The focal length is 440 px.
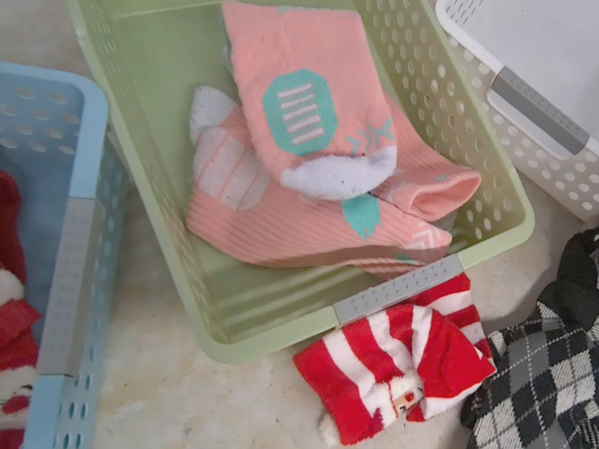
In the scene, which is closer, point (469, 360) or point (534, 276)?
point (469, 360)

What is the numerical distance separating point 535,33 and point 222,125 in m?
0.319

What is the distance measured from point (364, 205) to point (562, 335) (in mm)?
168

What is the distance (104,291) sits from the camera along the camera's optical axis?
0.296 m

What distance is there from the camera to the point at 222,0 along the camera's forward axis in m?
0.399

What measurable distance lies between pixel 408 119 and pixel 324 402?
0.225 metres

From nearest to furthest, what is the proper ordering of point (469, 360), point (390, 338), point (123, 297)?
point (469, 360) < point (390, 338) < point (123, 297)

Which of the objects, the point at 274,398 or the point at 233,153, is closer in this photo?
the point at 274,398

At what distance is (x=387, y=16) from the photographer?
0.365 meters

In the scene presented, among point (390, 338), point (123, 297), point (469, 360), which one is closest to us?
point (469, 360)

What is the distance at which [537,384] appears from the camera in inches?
10.13

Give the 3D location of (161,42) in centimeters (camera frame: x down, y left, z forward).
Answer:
(-12.4, 9.3, 38.3)

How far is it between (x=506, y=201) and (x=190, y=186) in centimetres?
22.0

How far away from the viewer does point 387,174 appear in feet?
0.906

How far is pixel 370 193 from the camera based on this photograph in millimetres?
287

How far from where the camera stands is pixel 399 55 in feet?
1.185

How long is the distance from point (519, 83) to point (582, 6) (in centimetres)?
24.3

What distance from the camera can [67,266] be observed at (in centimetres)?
23.8

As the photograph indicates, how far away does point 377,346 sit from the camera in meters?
0.287

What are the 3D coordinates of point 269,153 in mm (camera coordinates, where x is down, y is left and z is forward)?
(-40, 14, 296)

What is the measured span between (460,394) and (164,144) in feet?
0.861

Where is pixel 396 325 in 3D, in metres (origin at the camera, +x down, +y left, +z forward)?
(0.062, -0.063, 0.276)
